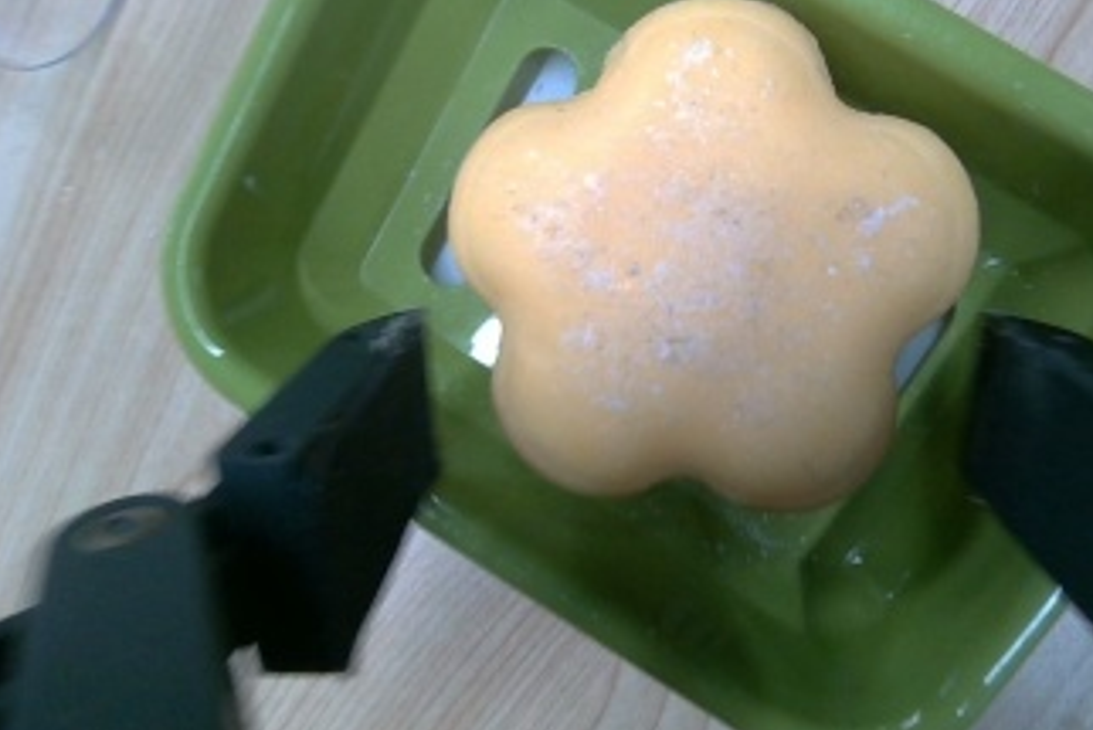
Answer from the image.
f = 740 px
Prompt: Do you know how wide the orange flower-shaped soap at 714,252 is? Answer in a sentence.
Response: I'd estimate 53 mm.

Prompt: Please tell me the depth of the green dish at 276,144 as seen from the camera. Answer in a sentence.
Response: The camera is 103 mm from the green dish at 276,144.

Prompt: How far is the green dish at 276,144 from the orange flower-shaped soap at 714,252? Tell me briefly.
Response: Approximately 68 mm.

